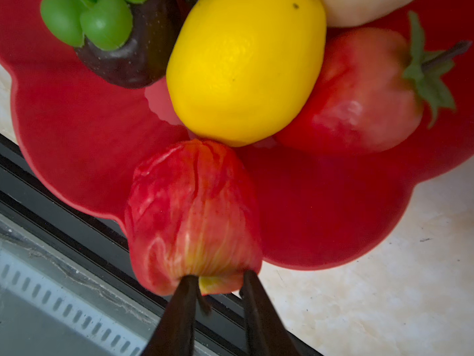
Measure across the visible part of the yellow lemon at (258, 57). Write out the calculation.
Actual span ~ 6.2 cm
Opposite edges: (182, 27), (316, 80)
Apparent span = sqrt((316 - 182)**2 + (80 - 27)**2) = 144 px
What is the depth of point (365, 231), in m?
0.12
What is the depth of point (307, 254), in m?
0.13
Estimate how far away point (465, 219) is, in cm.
16.6
